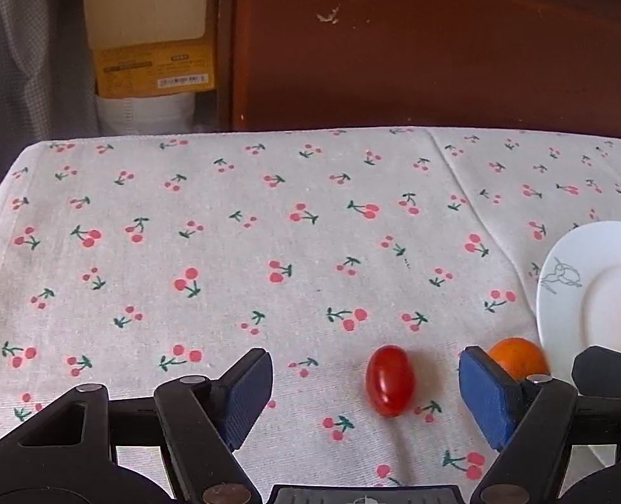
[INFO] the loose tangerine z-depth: 183 mm
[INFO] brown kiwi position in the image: not in frame
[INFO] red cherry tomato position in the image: column 390, row 381
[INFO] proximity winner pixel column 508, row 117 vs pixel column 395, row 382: pixel column 395, row 382
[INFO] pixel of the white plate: column 576, row 305
